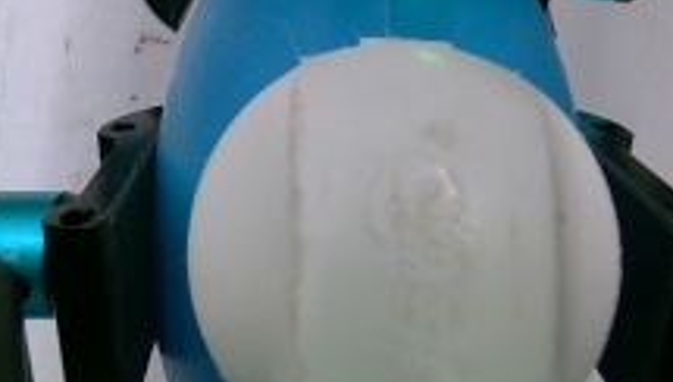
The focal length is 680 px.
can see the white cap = yes
